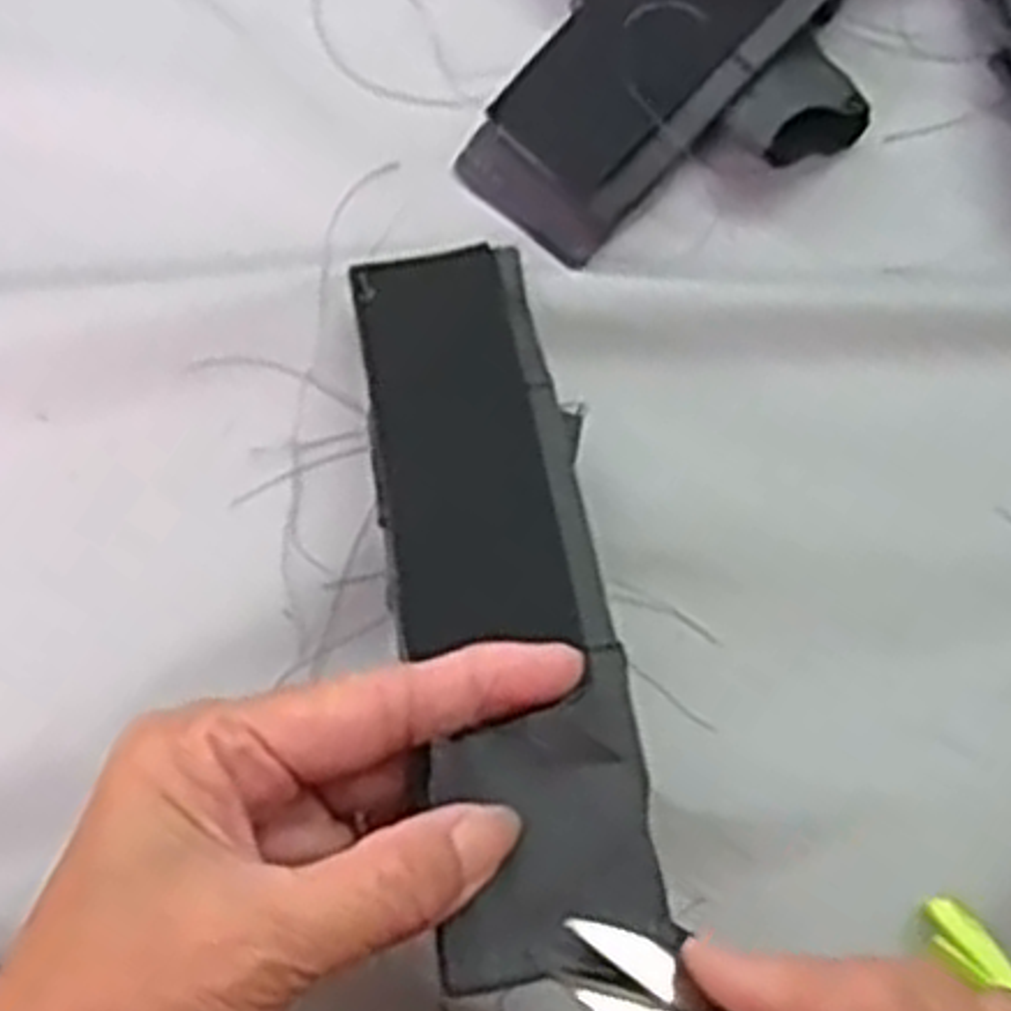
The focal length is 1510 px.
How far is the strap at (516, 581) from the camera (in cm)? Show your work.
Edges: (464, 247), (563, 984)
Real size ≈ 16.8 cm
Size in the image = √((563 - 464)² + (984 - 247)²) = 744 px
Depth = focal length × real size / size in the image = 1510 × 16.8 / 744 = 34.1 cm
